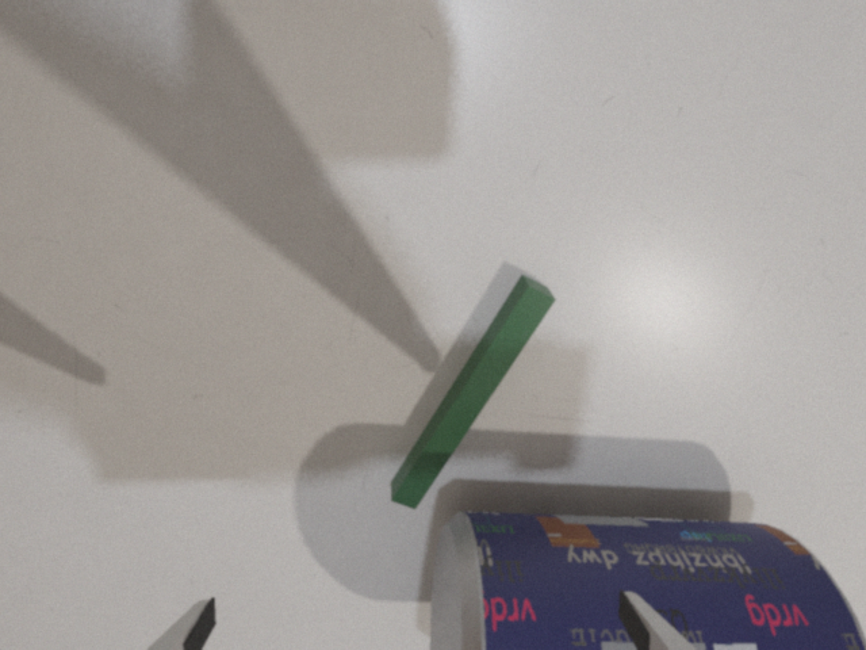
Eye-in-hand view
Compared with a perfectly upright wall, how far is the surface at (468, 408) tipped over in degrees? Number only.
90
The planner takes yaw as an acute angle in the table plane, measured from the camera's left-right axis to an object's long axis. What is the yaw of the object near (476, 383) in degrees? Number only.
62
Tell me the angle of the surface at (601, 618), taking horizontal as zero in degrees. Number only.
62
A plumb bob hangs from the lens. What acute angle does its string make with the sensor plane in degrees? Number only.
64
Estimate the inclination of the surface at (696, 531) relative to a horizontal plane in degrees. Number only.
68
